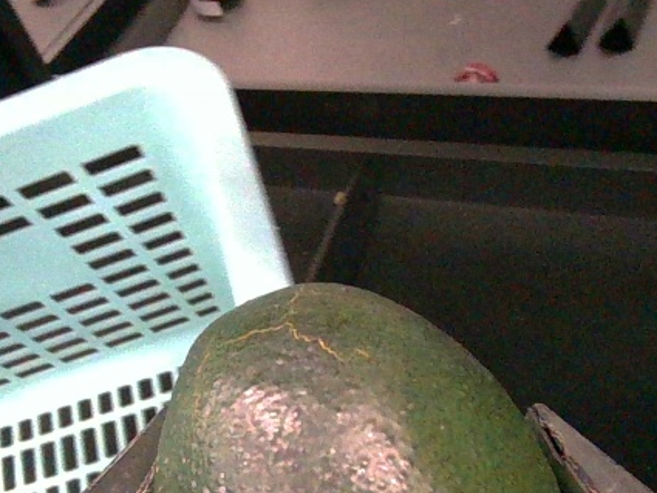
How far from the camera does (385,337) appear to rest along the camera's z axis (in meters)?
0.077

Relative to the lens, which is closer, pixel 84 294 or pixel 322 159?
pixel 84 294

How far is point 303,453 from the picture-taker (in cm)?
6.7

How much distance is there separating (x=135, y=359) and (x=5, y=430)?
92 mm

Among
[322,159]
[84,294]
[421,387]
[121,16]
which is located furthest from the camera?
[121,16]

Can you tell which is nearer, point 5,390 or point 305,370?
point 305,370

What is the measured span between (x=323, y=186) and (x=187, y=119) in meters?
0.539

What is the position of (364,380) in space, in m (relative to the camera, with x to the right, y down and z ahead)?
(0.004, 0.016, 0.071)

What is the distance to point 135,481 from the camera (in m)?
0.071

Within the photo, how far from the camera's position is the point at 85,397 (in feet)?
1.228

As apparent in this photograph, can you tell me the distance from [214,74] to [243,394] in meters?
0.204

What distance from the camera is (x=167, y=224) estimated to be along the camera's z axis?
30.0cm

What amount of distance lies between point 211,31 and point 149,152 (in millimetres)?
892

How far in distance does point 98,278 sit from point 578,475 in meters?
0.285

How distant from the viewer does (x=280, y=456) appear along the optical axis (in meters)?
0.067

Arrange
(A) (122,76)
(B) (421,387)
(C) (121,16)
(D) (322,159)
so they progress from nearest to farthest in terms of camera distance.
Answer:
(B) (421,387) < (A) (122,76) < (D) (322,159) < (C) (121,16)

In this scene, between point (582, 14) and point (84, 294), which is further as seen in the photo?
point (582, 14)

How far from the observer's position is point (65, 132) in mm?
249

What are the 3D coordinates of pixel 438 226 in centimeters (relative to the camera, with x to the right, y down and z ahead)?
(12.7, -2.3, 72.4)

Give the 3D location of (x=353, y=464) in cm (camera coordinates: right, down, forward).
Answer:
(0.3, 2.4, 6.6)

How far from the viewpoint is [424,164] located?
2.363ft

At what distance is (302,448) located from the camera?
0.219ft

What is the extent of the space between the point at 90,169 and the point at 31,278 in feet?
0.237
